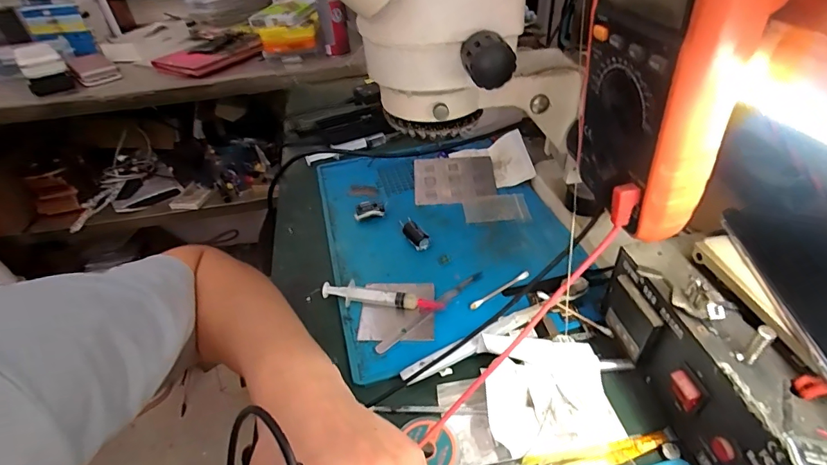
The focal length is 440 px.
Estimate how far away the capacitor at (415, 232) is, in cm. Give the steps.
Edges: (402, 221), (426, 249)
Actual span: about 4.0 cm
Span in the image = sqrt((426 - 402)^2 + (249 - 221)^2) = 37 px
Depth = focal length * actual span / span in the image = 440 * 4.0 / 37 = 47.6 cm
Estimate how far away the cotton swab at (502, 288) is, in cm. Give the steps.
Edges: (470, 308), (529, 271)
Actual span: about 6.6 cm
Span in the image = sqrt((529 - 470)^2 + (308 - 271)^2) = 70 px
Depth = focal length * actual span / span in the image = 440 * 6.6 / 70 = 41.5 cm
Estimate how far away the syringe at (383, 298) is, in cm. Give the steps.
Edges: (321, 288), (445, 306)
Actual span: about 11.6 cm
Span in the image = sqrt((445 - 321)^2 + (306 - 288)^2) = 125 px
Depth = focal length * actual span / span in the image = 440 * 11.6 / 125 = 40.8 cm
